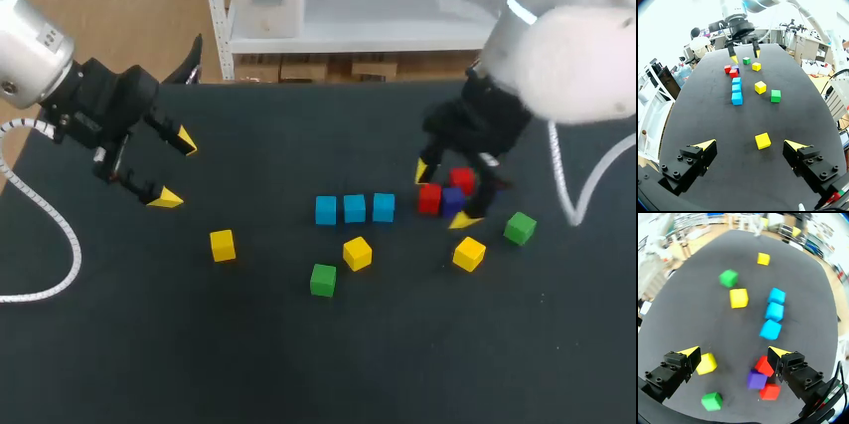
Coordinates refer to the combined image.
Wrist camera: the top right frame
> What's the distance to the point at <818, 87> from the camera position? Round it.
130 cm.
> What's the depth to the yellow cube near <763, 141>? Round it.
20 cm.
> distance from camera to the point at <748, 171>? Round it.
18 cm.
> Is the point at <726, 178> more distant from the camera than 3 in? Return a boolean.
True
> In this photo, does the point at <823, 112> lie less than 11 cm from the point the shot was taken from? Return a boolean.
False
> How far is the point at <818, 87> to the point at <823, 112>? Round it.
158 cm.
